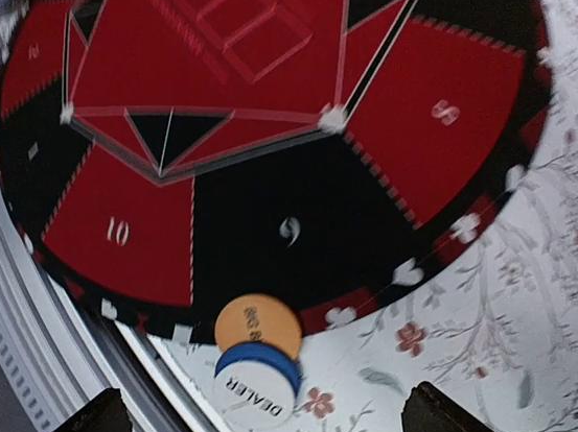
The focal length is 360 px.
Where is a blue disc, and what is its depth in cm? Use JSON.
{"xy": [247, 352], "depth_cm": 18.7}
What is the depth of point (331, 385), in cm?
18.3
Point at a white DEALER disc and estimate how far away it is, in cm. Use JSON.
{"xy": [254, 396], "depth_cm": 18.5}
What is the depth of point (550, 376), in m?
0.149
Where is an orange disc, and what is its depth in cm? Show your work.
Position in the image: (254, 317)
Edge pixels: (218, 319), (300, 329)
Apparent size = √((300 − 218)² + (329 − 319)²) = 83 px
Real size ≈ 4.6 cm
Distance = focal length × real size ÷ apparent size = 360 × 4.6 ÷ 83 = 20.0 cm
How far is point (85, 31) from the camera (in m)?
0.247
